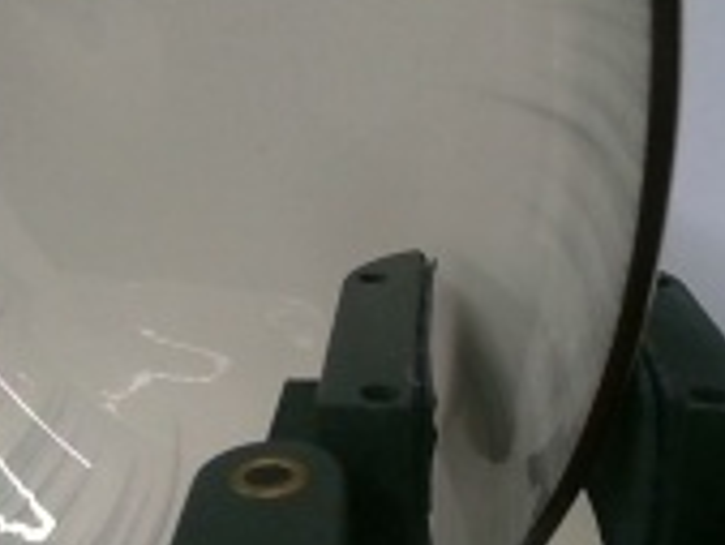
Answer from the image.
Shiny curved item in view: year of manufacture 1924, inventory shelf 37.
What depth would a depth sensor at the camera report for the spot at pixel (15, 306)? Use inches. Round it. Leave out the unit.
Answer: 7
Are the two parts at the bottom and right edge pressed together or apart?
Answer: apart
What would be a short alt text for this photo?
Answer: Close-up of gripper fingers at the dark rim of a shiny pale dish
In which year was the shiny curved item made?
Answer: 1924
Could you check which is nearer to the camera, the spot at pixel (225, 32) or the spot at pixel (182, 306)?
Answer: spot at pixel (225, 32)
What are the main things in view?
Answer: a glossy pale dish-like object with a dark rim, and dark gripper fingers
Would you say the plate @ (233, 100) lies more than 2 inches from where the camera is? Return a boolean.
Answer: True
